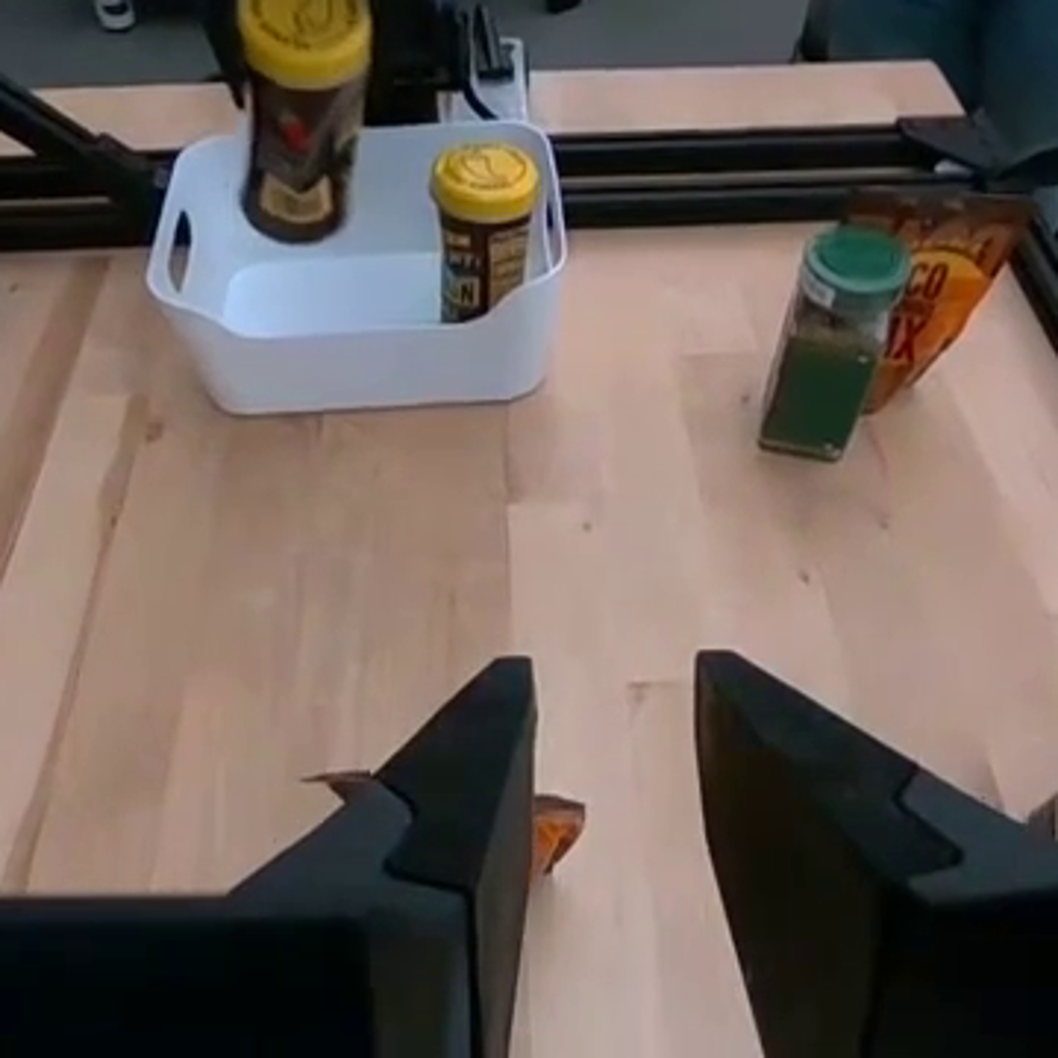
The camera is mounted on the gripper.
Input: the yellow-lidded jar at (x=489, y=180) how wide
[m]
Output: about 0.041 m
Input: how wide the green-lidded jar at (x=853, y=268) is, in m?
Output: about 0.042 m
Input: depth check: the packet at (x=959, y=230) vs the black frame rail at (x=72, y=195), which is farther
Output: the black frame rail
